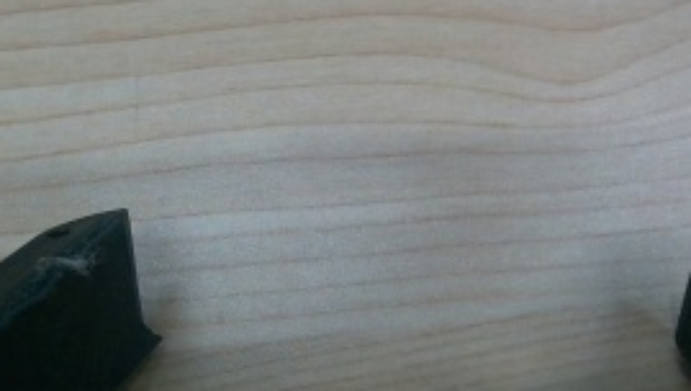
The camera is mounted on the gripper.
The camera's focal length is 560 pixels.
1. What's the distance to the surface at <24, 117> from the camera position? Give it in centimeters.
About 11.7cm
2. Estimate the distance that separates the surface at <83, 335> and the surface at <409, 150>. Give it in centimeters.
About 6.8cm
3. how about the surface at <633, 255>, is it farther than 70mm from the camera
Yes
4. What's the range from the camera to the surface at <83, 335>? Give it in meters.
About 0.070m
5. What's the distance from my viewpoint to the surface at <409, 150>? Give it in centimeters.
About 11.2cm
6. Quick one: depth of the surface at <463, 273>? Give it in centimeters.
About 10.0cm
